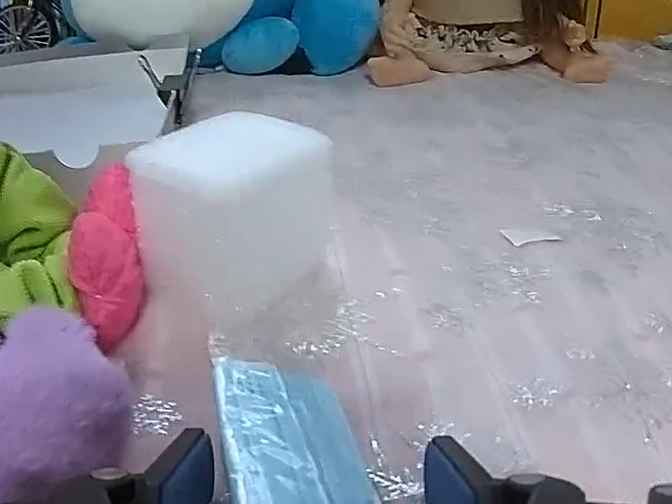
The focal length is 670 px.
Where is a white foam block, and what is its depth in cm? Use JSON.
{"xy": [235, 191], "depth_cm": 20.1}
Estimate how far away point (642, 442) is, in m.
0.183
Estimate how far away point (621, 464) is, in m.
0.176
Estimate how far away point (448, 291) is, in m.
0.247
